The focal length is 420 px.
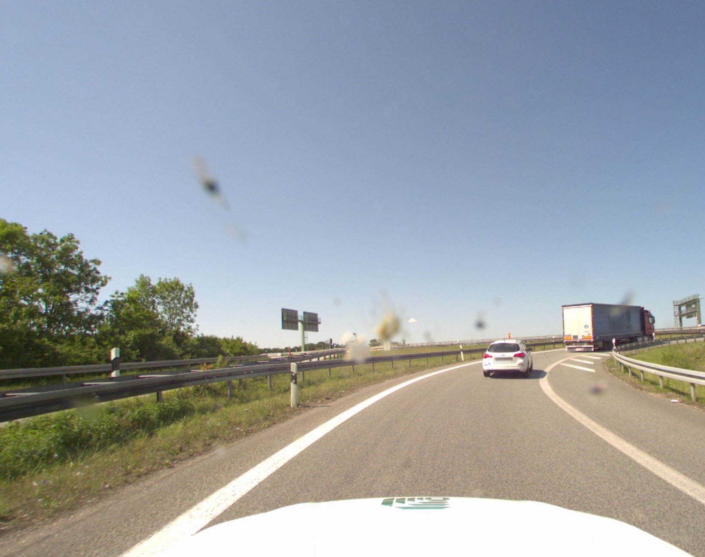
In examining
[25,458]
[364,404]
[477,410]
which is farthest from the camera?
[364,404]

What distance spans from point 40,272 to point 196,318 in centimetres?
1064

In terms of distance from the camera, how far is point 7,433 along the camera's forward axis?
20.5 ft

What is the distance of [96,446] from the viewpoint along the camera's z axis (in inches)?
252

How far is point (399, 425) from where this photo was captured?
7.32 m

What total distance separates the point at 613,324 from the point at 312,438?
119 ft

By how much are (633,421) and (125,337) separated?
87.0 feet

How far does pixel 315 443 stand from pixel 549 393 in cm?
783

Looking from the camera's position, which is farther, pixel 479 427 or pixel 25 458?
pixel 479 427

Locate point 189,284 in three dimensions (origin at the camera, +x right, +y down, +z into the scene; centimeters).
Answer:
(-1309, 73, 3691)

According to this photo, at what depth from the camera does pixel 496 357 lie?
48.6 feet

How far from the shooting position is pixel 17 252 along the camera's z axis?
87.8 ft

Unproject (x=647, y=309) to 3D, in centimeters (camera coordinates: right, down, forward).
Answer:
(3123, 304, 4005)

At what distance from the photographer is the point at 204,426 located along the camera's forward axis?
776cm

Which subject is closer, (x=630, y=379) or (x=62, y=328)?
(x=630, y=379)

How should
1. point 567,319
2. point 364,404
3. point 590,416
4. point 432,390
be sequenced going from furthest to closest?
point 567,319
point 432,390
point 364,404
point 590,416

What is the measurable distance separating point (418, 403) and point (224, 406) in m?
4.46

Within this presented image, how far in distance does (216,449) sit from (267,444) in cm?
70

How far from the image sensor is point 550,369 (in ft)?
62.1

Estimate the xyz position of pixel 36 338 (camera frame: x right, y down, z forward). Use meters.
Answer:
(-13.70, 2.77, 20.38)

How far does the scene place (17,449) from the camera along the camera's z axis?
569 cm

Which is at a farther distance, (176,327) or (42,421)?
(176,327)

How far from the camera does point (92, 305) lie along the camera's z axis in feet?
98.7
